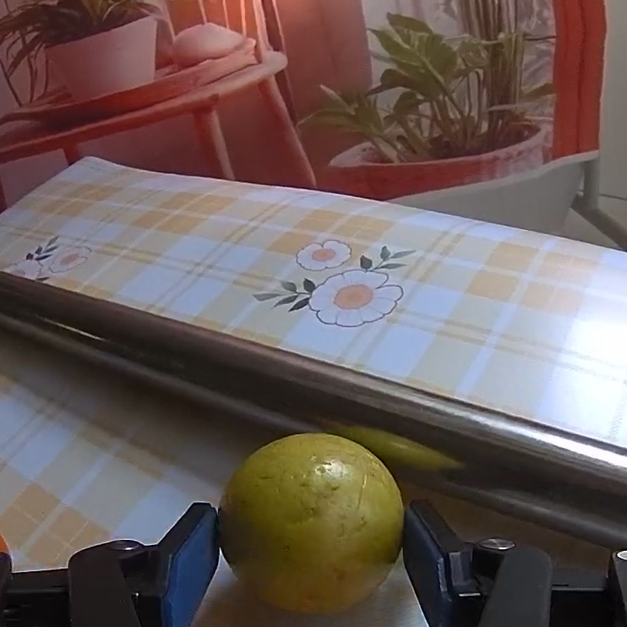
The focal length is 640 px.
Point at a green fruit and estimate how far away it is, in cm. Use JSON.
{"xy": [313, 511], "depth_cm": 13.3}
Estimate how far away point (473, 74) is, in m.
0.803
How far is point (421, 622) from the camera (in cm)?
16.2
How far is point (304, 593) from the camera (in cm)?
13.5
